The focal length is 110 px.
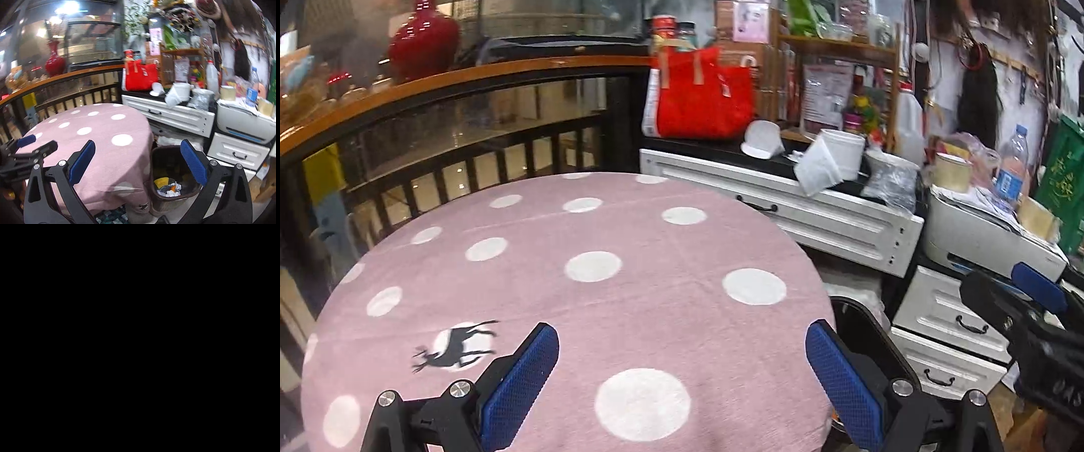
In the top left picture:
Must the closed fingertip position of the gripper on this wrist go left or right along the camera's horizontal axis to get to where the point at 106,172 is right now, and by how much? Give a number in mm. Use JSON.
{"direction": "left", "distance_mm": 78}

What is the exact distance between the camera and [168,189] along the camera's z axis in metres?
0.41

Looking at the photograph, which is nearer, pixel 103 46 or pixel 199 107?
pixel 199 107

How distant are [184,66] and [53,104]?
1.43 meters

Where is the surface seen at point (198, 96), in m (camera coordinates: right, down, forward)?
(0.301, -0.075, 0.470)

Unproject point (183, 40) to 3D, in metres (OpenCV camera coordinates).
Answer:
(0.459, -0.724, 0.825)

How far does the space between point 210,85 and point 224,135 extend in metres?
0.31

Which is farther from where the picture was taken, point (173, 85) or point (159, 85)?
point (159, 85)

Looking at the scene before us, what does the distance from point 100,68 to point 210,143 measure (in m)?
0.94

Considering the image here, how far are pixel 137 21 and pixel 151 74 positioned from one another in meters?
0.76

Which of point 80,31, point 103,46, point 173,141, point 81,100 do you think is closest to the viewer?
point 173,141

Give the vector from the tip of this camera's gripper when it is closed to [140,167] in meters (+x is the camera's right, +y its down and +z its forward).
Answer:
(0.004, 0.116, 0.132)

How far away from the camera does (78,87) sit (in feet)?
3.95

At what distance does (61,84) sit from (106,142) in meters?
1.19

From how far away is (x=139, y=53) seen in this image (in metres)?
1.02

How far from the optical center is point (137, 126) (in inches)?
16.66

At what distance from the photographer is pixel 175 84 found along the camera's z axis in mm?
561

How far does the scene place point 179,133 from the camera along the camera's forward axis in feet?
2.44

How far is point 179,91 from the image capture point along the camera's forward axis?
54.9cm

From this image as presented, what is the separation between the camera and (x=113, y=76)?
1.53 metres

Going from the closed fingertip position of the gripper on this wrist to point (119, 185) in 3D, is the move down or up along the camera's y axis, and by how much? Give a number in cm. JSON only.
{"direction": "down", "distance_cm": 13.1}

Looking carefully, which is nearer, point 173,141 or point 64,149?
point 64,149

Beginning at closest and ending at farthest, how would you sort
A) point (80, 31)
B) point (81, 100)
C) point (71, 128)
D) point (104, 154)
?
point (104, 154)
point (71, 128)
point (80, 31)
point (81, 100)

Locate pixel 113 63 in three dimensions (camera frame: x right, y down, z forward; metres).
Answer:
(-0.233, -0.462, 0.920)

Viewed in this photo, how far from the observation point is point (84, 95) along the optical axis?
1267 mm

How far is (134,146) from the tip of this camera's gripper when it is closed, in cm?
19.3

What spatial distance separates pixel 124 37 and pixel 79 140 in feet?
4.17
